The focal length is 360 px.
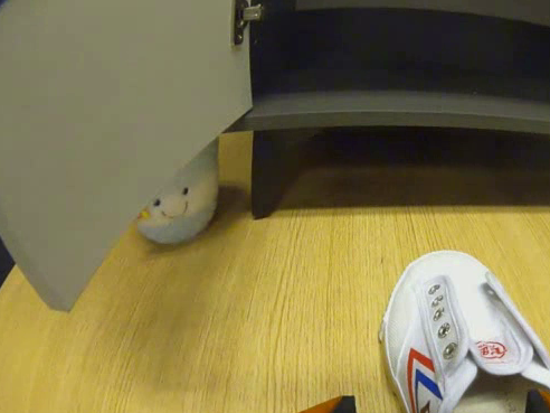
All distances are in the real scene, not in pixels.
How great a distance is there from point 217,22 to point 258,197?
210 millimetres

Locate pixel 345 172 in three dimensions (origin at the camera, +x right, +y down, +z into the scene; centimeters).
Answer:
(9.1, -4.9, 45.8)

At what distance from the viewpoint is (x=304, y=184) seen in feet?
1.478

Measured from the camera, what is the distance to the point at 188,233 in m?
0.378

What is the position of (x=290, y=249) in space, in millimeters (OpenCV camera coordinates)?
(14, 46, 345)

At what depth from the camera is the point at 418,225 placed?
33.8 centimetres

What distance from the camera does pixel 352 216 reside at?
0.373 metres

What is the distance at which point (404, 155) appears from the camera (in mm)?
480

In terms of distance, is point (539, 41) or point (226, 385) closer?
point (226, 385)

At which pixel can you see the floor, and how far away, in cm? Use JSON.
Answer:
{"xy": [218, 329], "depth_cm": 27.6}

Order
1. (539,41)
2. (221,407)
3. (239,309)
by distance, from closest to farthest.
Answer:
(221,407) < (239,309) < (539,41)

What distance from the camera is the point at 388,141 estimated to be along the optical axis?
53.0 centimetres

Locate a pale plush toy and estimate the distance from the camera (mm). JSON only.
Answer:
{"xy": [179, 204], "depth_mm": 353}

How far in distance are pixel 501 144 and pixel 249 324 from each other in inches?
18.99

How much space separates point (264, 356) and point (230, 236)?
0.545ft

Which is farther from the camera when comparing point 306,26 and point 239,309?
point 306,26

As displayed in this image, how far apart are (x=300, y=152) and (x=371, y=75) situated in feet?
0.545

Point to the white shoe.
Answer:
[466, 396]

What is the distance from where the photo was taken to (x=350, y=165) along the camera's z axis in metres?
0.474

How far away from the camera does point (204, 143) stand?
26.7 cm
